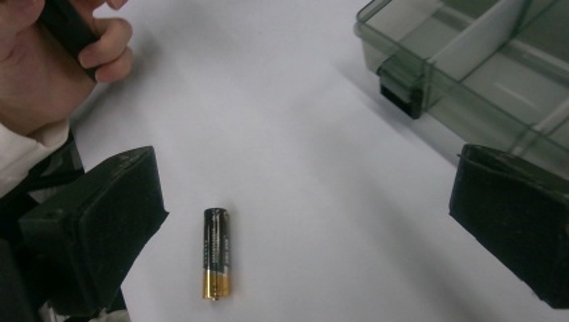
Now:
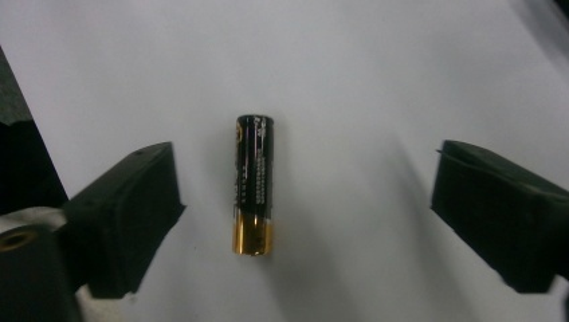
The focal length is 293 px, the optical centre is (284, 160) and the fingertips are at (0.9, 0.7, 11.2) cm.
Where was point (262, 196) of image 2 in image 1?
[217, 257]
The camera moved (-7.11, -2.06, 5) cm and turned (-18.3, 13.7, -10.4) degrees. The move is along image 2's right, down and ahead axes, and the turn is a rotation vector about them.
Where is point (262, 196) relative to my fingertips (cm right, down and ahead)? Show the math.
In image 1: (217, 257)
Lens distortion: small
With the camera's turn undone = (217, 257) rotated by (18.3, -13.7, 10.4) degrees = (133, 144)
Parallax in x = 133 − 262 = -129 px
Pixels from centre = 133 − 284 = -151 px
Depth = (focal length × move right − pixels from centre × move ahead) ÷ parallax = (293 × (-7.11) − (-151) × 5) ÷ (-129) = (-2083.23 − (-755)) ÷ (-129) = -1328.23 ÷ (-129) = 10.3 cm
Right of the camera = (x − centre x) × depth ÷ focal length = (262 − 284) × 10.3 ÷ 293 = -0.8 cm
Down from the camera = (y − centre y) × depth ÷ focal length = (196 − 160) × 10.3 ÷ 293 = 1.3 cm
Offset = (right, down, depth) − fingertips = (-0.8, 1.3, 10.3) − (0.9, 0.7, 11.2) = (-1.7, 0.6, -0.9) cm
Would the fingertips close on that exact spot? yes
